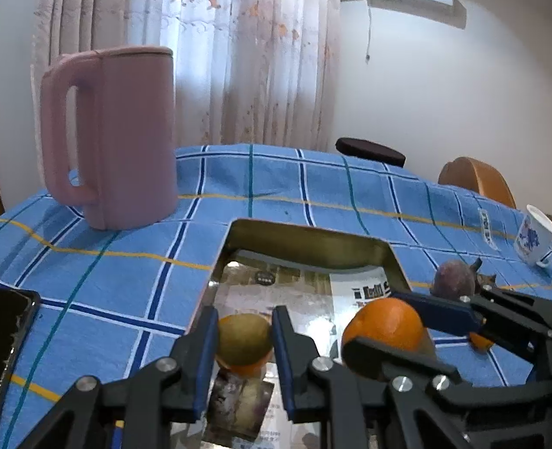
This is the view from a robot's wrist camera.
Looking through the camera, the shiny rectangular tray at column 309, row 239 is about 9 inches away.
Looking through the camera, the green-brown kiwi at column 242, row 338 is about 4 inches away.
Looking through the camera, the pink jug at column 109, row 137 is about 9 inches away.
Looking through the camera, the point at column 54, row 314 is about 6 inches away.
Looking through the camera, the point at column 70, row 318 is about 6 inches away.
Looking through the camera, the point at column 358, row 211 is about 15 inches away.
The estimated depth of the point at column 297, row 314 from the camera is 8 inches.
The pink jug at column 109, row 137 and the green-brown kiwi at column 242, row 338 are 10 inches apart.
